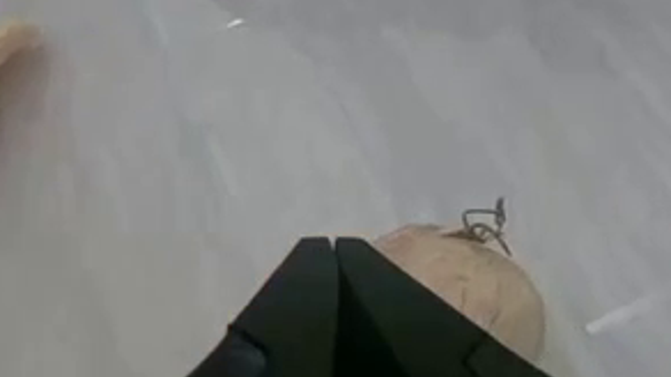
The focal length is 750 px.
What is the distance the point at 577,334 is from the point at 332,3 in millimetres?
116

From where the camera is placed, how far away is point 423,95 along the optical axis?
0.205m

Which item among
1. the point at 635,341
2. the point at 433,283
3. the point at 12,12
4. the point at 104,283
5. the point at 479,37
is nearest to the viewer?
the point at 433,283

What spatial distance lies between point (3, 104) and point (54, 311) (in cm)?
7.4

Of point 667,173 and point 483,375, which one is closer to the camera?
point 483,375

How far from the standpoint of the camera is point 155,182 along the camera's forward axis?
20.2cm

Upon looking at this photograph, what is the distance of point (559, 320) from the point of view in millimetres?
173

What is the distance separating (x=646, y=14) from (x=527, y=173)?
6.0cm

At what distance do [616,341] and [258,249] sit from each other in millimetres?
84

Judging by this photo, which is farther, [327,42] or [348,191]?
[327,42]

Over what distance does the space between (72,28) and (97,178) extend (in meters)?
0.059

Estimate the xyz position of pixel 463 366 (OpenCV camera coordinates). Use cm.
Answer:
(1.1, 1.6, 6.9)

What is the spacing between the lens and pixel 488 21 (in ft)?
0.701

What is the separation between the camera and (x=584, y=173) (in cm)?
18.9

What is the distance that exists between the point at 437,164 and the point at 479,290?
0.194ft

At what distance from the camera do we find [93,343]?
182 mm

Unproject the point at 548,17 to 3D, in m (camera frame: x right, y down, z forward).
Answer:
(0.059, -0.048, 0.212)

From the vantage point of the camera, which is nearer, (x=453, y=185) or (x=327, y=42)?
(x=453, y=185)

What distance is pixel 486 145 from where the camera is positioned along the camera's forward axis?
19.5cm

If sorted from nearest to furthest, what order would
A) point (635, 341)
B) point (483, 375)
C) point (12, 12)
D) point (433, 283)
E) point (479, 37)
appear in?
point (483, 375)
point (433, 283)
point (635, 341)
point (479, 37)
point (12, 12)

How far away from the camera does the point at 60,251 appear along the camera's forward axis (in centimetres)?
19.5

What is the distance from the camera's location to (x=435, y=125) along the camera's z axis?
200 millimetres

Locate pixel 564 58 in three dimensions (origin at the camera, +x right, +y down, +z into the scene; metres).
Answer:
(0.061, -0.035, 0.205)
